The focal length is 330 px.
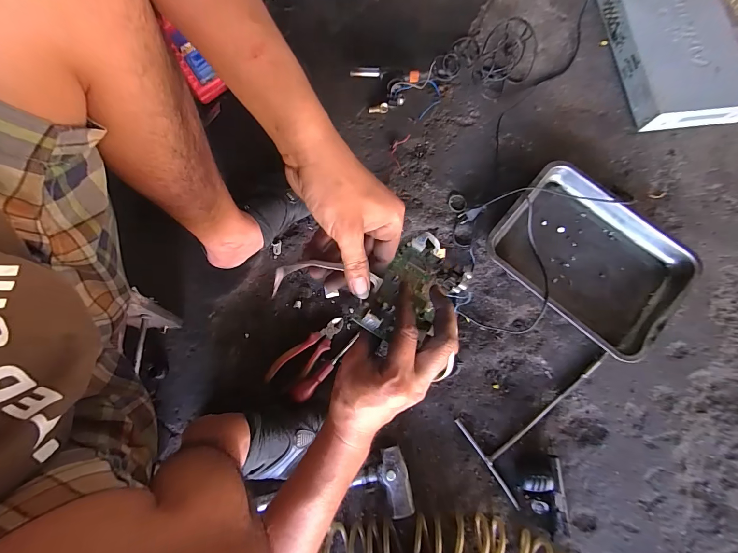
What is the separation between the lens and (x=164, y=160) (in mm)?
310

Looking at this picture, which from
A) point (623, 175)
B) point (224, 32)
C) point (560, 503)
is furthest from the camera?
point (623, 175)

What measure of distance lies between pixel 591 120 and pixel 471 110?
0.27 metres

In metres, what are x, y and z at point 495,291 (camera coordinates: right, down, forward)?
(0.255, 0.031, 0.666)

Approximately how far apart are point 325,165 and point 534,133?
2.139ft

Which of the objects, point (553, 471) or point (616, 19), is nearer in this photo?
point (553, 471)

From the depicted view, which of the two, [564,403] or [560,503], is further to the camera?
[564,403]

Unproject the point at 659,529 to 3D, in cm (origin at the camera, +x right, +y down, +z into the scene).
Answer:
(50.2, 43.7, 57.1)

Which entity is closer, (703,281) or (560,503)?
(560,503)

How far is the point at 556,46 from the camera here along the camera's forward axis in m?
0.77

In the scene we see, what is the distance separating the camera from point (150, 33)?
242mm

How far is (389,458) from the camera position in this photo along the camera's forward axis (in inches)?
22.00

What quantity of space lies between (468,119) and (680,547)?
0.88 metres

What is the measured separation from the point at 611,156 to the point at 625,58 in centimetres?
22.7

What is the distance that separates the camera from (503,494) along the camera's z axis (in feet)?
1.91

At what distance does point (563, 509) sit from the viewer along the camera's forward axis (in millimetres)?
558

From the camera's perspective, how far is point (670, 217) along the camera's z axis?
2.274ft

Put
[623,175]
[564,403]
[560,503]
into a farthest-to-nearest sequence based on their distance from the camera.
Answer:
[623,175] > [564,403] > [560,503]

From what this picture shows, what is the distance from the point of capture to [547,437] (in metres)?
0.60

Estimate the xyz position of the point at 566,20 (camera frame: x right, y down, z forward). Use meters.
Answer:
(0.467, -0.604, 0.779)

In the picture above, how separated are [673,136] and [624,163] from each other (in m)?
0.13

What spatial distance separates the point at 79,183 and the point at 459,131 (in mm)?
670

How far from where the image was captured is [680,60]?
2.297 ft
